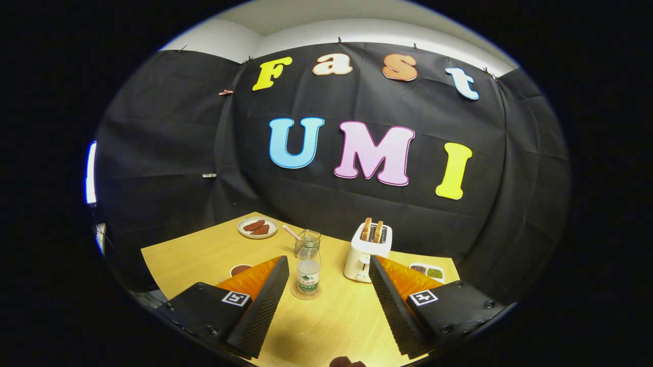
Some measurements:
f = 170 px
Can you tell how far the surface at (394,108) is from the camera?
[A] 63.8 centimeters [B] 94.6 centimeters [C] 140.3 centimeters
[A]
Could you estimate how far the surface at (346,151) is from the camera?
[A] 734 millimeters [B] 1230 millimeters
[A]
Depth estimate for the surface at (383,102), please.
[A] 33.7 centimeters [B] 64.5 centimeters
[B]
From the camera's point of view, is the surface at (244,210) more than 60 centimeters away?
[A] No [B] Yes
[B]
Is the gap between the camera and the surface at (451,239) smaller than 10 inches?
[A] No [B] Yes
[A]
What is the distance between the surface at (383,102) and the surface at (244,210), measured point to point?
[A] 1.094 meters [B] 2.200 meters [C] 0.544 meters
[A]
